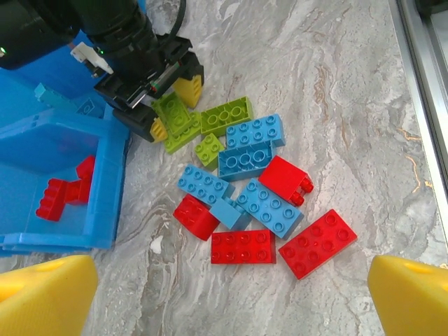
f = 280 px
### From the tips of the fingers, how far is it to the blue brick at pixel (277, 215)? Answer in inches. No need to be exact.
7in.

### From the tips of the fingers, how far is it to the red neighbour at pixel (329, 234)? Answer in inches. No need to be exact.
7in.

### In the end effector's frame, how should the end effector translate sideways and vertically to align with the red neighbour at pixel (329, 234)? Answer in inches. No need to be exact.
Right: 3in, down: 3in.

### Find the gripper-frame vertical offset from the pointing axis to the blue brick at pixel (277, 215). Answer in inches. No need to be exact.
Down: 3in.

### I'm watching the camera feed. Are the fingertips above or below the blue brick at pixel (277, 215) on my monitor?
Below.

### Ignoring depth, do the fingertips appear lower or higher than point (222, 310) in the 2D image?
Higher.

